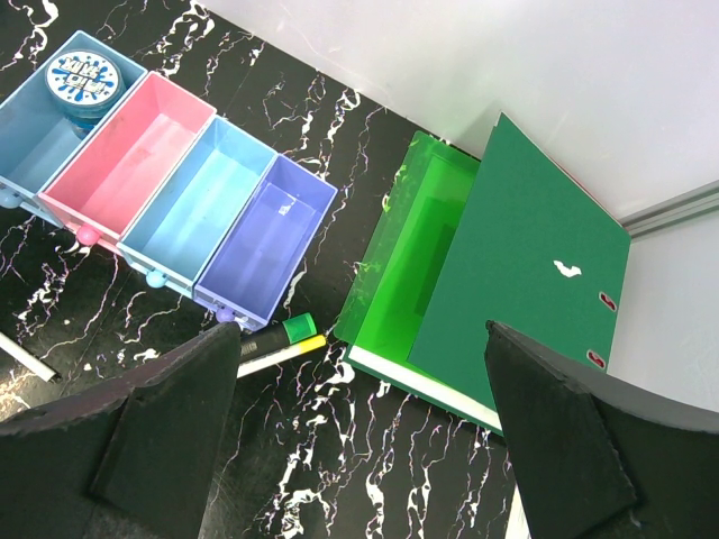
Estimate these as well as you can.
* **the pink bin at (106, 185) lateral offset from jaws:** 10.6 inches left
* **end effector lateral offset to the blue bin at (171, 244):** 8.0 inches left
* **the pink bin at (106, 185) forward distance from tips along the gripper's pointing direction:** 11.4 inches
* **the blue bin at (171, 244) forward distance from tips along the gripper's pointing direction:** 9.7 inches
